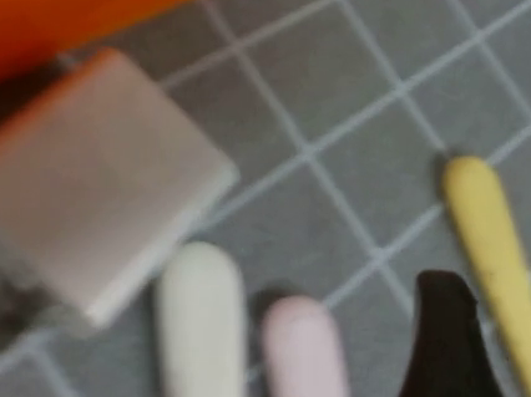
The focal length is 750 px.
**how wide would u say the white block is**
Roughly 0.057 meters

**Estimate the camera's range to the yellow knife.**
Roughly 0.278 meters

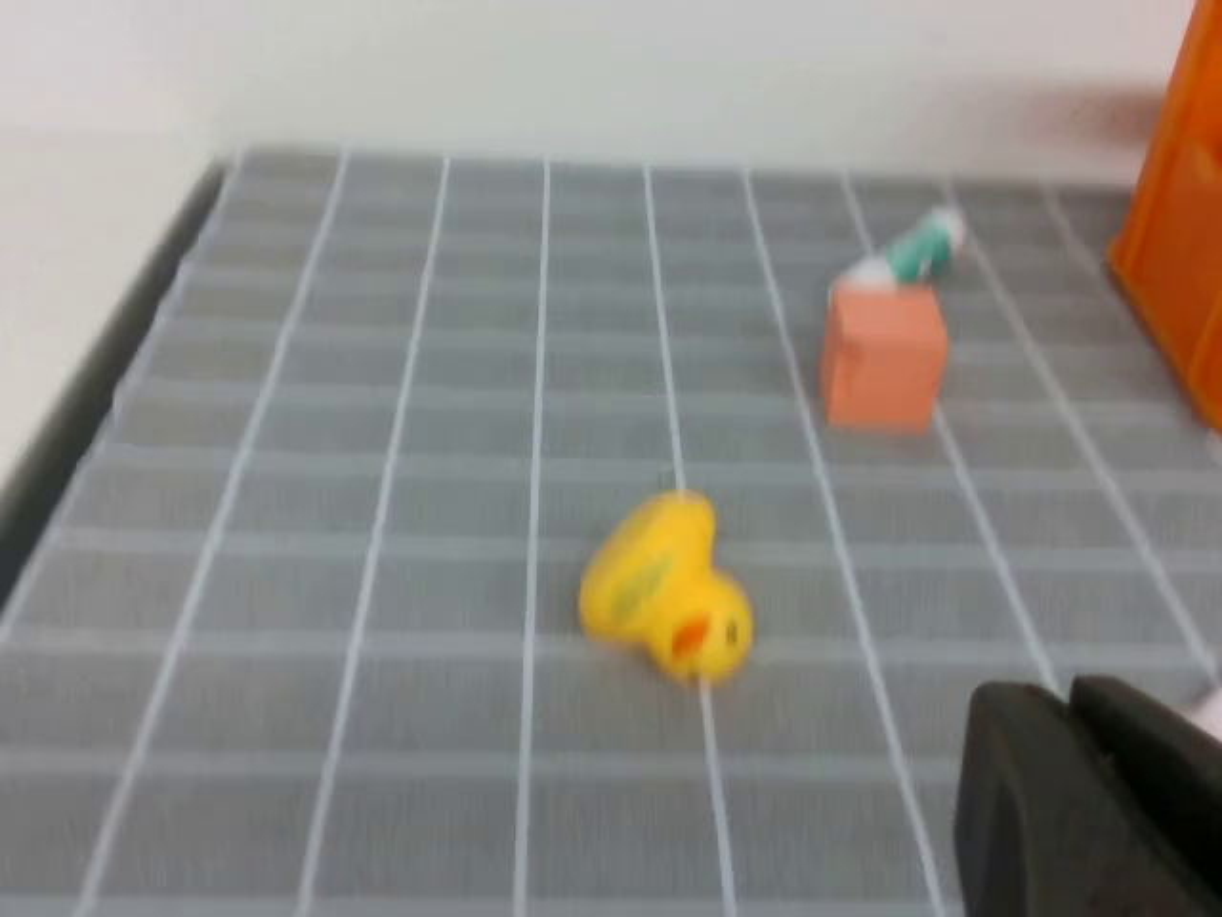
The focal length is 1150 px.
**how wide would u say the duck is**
Roughly 0.042 meters

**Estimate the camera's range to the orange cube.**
Roughly 0.400 meters

